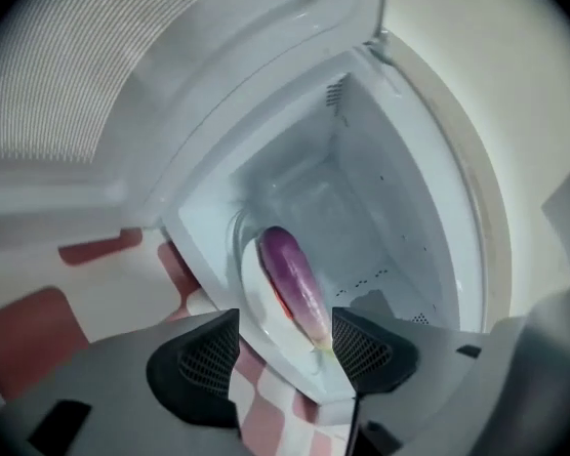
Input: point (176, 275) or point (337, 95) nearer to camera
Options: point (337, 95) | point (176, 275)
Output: point (337, 95)
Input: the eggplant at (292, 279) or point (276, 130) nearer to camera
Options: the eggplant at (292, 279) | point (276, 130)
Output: point (276, 130)
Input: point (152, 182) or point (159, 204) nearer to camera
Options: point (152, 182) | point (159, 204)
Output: point (152, 182)
